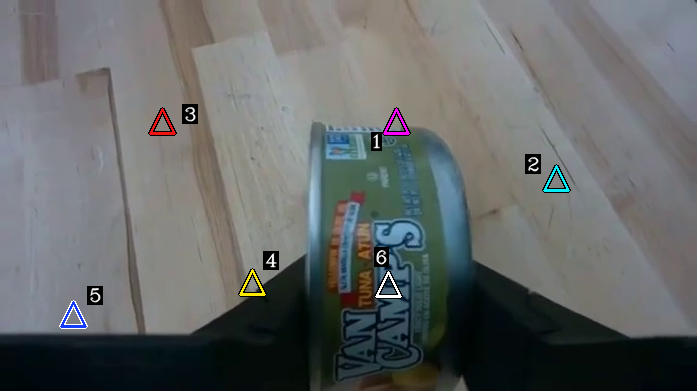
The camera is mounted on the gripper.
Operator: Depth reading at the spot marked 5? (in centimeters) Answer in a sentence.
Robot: The distance from the camera to the spot marked 5 is 14.6 cm.
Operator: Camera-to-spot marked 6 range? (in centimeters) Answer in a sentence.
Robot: The spot marked 6 has a depth from the camera of 7.6 cm.
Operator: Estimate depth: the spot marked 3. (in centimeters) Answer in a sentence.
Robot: Along the camera's viewing axis, the spot marked 3 is 18.3 cm out.
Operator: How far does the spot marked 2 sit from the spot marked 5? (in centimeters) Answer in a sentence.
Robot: The real-world distance between the spot marked 5 and the spot marked 2 is approximately 23.3 cm.
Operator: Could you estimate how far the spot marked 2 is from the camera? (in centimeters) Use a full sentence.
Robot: The distance between the camera and the spot marked 2 comes out to 18.1 cm.
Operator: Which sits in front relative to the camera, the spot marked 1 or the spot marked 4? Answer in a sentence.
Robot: For the spot marked 1 versus the spot marked 4, closer to the camera is the spot marked 4.
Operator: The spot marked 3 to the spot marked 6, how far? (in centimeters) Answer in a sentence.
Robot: A string stretched from the spot marked 3 to the spot marked 6 would measure 16.2 cm.
